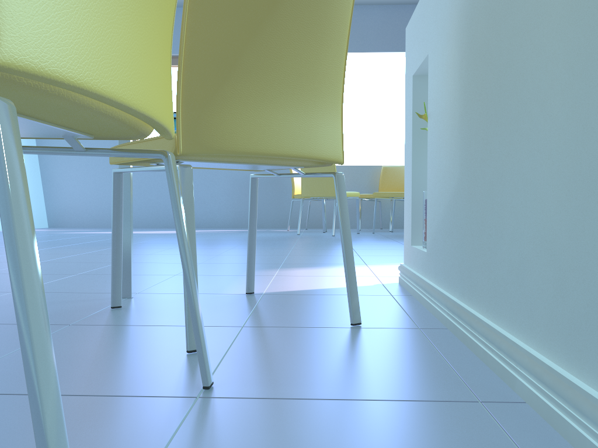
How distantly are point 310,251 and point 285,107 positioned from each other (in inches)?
73.8

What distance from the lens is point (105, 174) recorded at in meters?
5.95

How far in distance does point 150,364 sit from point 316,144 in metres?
0.51

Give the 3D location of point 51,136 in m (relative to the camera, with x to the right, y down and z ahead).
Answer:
(-0.31, -0.11, 0.64)

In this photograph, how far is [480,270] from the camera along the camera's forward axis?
861 mm

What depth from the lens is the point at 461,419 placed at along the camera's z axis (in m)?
0.59

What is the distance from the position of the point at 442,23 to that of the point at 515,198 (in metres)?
0.59

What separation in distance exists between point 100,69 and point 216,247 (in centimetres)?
268

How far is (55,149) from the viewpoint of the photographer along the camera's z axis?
681 mm

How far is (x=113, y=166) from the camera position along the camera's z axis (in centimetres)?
594

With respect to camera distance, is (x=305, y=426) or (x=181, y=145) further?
(x=181, y=145)

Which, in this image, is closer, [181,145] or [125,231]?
[181,145]

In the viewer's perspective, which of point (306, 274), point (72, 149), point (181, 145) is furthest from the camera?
point (306, 274)

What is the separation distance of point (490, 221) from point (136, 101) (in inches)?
22.3

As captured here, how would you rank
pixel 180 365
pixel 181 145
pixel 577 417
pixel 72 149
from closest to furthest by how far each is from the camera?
pixel 577 417
pixel 72 149
pixel 180 365
pixel 181 145

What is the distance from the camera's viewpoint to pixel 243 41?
0.91m

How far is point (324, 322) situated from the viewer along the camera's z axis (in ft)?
3.54

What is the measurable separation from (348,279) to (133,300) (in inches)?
23.9

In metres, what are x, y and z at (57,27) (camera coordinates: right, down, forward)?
(-0.18, -0.15, 0.38)

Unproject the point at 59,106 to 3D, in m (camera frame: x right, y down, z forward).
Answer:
(-0.21, -0.11, 0.46)

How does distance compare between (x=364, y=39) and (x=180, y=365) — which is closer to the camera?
(x=180, y=365)

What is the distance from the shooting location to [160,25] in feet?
1.93

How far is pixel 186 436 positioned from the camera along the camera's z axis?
54 cm
